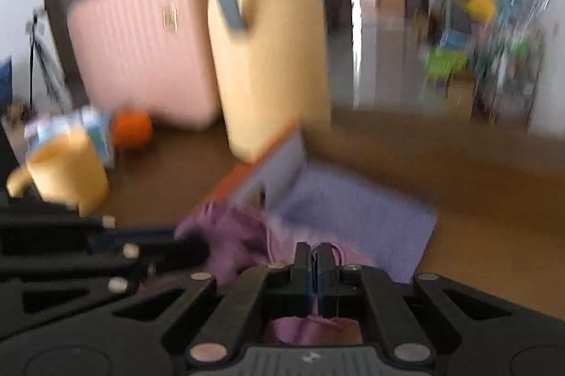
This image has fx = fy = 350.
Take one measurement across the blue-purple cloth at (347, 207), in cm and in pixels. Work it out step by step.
Actual size ≈ 13.5 cm
Edges: (296, 180), (424, 250)
Size in the image = √((424 − 296)² + (250 − 180)²) = 146 px
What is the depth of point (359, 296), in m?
0.099
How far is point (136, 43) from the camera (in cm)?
43.5
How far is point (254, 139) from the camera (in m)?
0.408
